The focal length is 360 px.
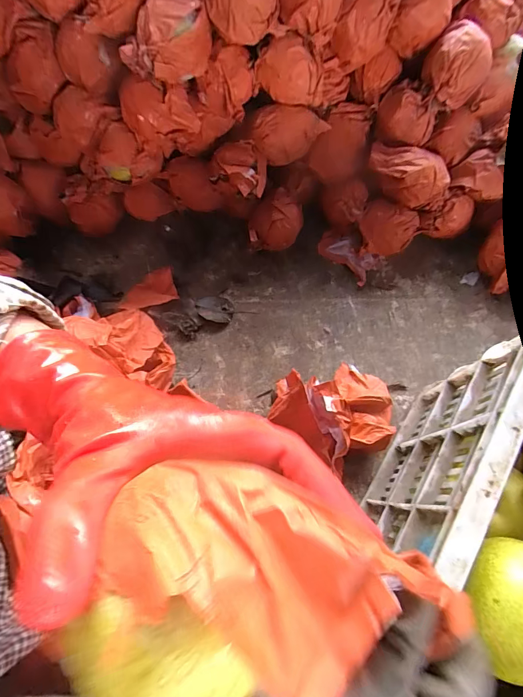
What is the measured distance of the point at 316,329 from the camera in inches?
22.95

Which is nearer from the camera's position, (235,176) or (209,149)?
(235,176)

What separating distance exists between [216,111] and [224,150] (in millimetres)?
58

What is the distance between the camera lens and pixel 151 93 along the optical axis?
474 mm

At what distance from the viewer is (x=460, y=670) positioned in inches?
5.67

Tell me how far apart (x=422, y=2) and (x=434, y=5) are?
0.018 meters

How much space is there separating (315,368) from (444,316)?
239 mm

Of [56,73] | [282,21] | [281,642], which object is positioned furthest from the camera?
[56,73]

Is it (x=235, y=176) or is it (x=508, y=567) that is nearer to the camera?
(x=508, y=567)

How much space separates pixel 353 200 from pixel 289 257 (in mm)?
141

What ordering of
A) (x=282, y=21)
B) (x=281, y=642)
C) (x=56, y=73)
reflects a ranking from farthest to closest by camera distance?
(x=56, y=73) > (x=282, y=21) > (x=281, y=642)

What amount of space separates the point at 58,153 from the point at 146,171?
19.1cm

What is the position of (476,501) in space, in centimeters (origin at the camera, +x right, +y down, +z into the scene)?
(14.3, 10.1, 23.6)

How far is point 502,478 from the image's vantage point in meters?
0.240

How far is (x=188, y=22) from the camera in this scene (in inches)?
17.32

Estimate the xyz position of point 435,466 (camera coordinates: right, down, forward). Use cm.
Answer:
(16.8, 11.4, 34.4)

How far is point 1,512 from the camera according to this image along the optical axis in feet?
1.154

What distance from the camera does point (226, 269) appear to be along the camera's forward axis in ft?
2.073

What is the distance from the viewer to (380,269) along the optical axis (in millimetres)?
622

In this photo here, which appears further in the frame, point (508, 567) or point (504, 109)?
point (504, 109)

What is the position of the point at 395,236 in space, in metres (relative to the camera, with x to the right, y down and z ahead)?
(0.221, -0.184, 0.585)

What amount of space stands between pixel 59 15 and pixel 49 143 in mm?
169

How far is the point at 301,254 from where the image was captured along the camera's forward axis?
64.3 cm
